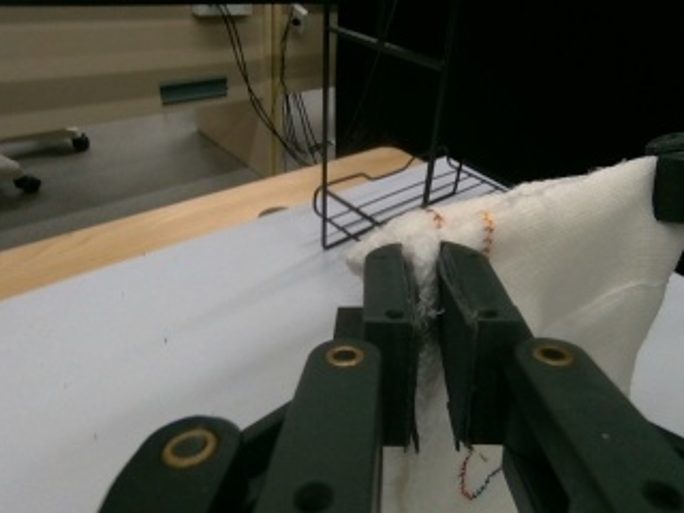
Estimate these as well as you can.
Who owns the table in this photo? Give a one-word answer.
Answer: Unknown
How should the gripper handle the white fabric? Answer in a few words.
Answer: Pinch it firmly, lift gently.
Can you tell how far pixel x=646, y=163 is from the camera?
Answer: 14.7 centimetres.
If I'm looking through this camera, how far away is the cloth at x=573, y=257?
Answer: 13.9 centimetres.
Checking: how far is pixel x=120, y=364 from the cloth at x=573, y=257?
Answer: 28.6 centimetres.
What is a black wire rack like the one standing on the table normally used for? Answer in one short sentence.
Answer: It is normally used for holding or storing items.
